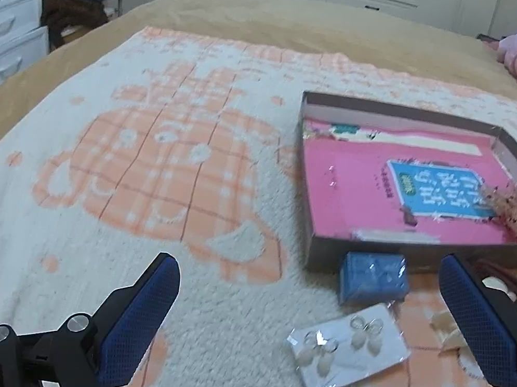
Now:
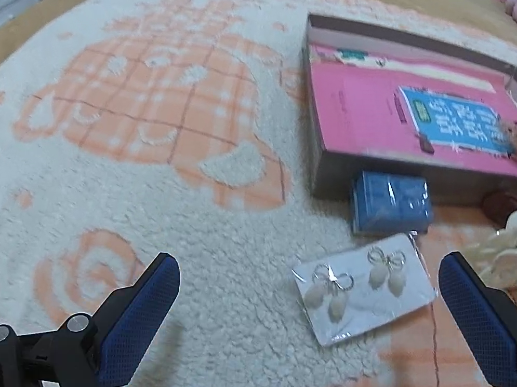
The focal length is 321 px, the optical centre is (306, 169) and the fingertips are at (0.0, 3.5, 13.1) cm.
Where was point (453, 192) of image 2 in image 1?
[432, 261]
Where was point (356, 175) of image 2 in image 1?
[343, 253]
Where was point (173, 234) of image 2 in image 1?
[188, 304]
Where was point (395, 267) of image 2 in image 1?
[373, 332]
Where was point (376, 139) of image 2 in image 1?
[364, 215]
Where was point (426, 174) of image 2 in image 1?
[405, 251]
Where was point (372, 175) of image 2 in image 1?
[356, 255]
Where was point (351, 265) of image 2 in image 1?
[336, 331]
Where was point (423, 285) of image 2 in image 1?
[398, 346]
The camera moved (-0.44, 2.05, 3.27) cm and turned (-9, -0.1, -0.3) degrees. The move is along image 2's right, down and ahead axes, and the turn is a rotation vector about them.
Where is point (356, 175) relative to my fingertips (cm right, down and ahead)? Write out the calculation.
In image 1: (343, 253)
Lens distortion: too large to triangulate
Estimated depth ≈ 18.2 cm
Right of the camera = (x - centre x) × depth / focal length = (356 - 306) × 18.2 / 321 = 2.8 cm
Down from the camera = (y - centre y) × depth / focal length = (175 - 169) × 18.2 / 321 = 0.3 cm
Offset = (right, down, depth) - fingertips = (2.8, 0.3, 18.2) - (0.0, 3.5, 13.1) = (2.8, -3.2, 5.1) cm
Would closing now pinch that exact spot? no
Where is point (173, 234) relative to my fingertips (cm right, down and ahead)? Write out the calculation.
In image 1: (188, 304)
Lens distortion: too large to triangulate
Estimated depth ≈ 15.5 cm
Right of the camera ≈ -7.0 cm
Down from the camera ≈ 3.4 cm
Offset = (right, down, depth) - fingertips = (-7.0, 3.4, 15.5) - (0.0, 3.5, 13.1) = (-7.0, -0.1, 2.4) cm
Would closing now pinch that exact spot? no
